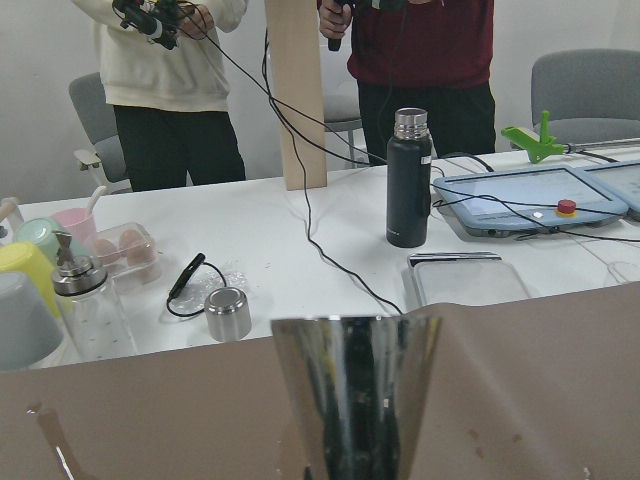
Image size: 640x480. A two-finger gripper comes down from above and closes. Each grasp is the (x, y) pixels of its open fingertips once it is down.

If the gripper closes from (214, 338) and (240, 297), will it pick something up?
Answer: Yes

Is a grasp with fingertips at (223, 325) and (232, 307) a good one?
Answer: No

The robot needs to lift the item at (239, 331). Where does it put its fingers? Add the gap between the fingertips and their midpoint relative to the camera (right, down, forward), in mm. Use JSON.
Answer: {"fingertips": [[199, 322], [257, 310]], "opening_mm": 77, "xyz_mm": [-123, 99, 622]}

